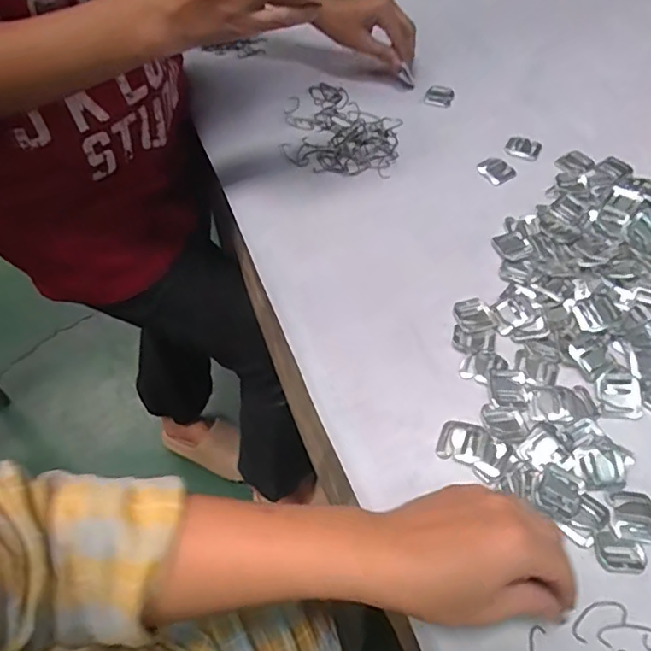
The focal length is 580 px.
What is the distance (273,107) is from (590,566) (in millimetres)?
549

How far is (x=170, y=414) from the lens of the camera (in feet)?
3.901

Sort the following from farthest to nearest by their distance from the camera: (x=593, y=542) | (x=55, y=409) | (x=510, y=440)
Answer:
(x=55, y=409)
(x=510, y=440)
(x=593, y=542)

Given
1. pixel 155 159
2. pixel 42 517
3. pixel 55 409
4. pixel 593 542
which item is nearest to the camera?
pixel 42 517

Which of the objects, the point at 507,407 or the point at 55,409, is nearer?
the point at 507,407

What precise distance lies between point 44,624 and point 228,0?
1.342 ft

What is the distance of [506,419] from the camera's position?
43.8 cm

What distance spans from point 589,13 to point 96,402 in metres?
1.185

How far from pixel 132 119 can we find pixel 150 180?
0.068 m

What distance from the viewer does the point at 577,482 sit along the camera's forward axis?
40.7 centimetres

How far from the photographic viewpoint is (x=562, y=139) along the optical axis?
621mm

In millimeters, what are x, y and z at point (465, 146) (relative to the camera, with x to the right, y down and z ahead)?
(150, -192, 622)

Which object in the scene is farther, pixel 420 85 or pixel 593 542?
pixel 420 85

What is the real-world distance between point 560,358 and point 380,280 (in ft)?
0.542

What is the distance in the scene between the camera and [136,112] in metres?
0.555

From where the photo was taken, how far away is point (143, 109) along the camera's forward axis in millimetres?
561

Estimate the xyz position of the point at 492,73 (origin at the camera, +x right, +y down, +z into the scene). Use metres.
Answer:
(0.202, -0.304, 0.700)

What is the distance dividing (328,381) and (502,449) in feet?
0.467

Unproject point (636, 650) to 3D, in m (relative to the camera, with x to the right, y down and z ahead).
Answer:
(0.190, 0.199, 0.355)

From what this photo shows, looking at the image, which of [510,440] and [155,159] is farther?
[155,159]

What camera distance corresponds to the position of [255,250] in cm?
54.0

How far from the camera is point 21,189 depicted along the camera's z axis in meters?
0.530

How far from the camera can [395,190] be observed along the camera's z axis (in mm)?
592
